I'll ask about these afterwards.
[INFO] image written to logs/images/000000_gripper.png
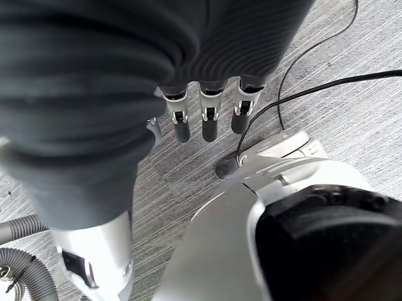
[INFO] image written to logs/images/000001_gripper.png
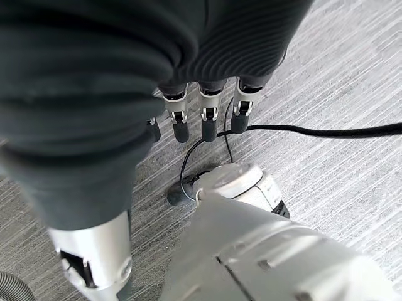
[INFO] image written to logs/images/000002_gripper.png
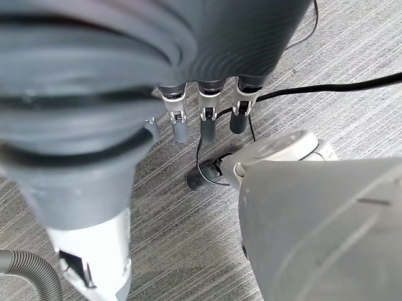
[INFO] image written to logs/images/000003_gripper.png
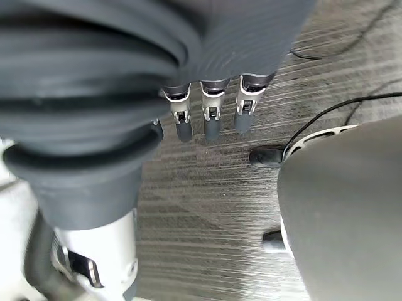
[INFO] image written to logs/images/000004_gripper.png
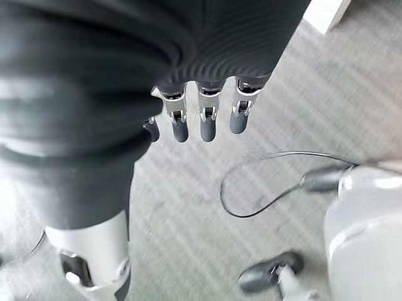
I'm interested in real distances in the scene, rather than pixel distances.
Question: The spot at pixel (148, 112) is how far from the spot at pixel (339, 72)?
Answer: About 70 centimeters, straight-line.

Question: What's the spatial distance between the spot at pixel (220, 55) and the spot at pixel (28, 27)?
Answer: I'd say 6 centimeters.

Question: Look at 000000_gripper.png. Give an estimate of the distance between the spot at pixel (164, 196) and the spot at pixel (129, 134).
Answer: I'd say 67 centimeters.

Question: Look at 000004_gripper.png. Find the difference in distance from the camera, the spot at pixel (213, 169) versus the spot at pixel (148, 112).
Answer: I'd say 57 centimeters.

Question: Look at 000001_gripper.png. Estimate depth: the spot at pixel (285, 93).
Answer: Somewhere near 57 centimeters.

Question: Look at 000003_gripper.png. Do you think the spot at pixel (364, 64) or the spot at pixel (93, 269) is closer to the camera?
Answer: The spot at pixel (93, 269) is closest.

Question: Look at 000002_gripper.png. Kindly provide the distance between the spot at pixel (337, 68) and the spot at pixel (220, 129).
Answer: Estimated: 34 centimeters.

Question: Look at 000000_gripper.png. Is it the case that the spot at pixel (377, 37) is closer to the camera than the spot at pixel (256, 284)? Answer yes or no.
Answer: no

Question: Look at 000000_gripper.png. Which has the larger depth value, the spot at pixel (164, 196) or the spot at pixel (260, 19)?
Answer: The farther one is the spot at pixel (164, 196).

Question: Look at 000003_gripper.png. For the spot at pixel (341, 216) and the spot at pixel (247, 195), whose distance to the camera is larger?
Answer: That's the spot at pixel (247, 195).

